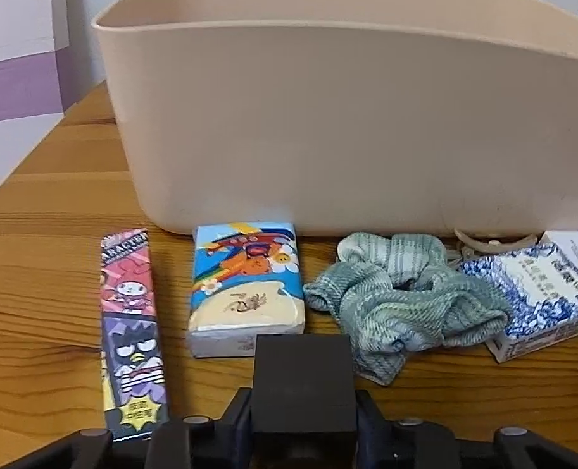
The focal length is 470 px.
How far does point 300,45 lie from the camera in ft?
0.560

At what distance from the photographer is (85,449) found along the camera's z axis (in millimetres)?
82

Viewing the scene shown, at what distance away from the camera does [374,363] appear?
17.9 cm

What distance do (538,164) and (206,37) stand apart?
0.544ft

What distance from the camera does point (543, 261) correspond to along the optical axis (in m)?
0.210

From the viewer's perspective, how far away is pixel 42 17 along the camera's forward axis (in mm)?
548

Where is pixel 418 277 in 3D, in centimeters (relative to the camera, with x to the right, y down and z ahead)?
(5.7, 1.8, 20.4)

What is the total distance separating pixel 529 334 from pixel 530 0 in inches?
11.30

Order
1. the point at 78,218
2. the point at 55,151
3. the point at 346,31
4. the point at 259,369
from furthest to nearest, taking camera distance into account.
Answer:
the point at 55,151, the point at 78,218, the point at 346,31, the point at 259,369

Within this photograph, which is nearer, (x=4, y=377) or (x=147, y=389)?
(x=147, y=389)

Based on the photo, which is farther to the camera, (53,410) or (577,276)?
(577,276)

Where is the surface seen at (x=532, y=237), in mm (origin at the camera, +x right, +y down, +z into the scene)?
(139, -1, 246)

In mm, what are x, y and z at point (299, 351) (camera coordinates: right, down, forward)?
(3, 37, 147)

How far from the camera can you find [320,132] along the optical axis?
19.9 cm

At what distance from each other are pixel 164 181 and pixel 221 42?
77 mm

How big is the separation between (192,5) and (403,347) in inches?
11.64

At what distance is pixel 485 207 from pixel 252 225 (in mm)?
120

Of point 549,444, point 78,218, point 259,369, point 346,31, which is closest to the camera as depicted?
point 549,444

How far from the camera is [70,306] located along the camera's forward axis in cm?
21.9

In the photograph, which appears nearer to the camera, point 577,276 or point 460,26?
point 577,276

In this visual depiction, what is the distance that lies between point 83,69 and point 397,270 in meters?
0.668

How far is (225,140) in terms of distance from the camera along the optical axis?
0.202 metres

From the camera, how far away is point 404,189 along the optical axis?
0.222 m
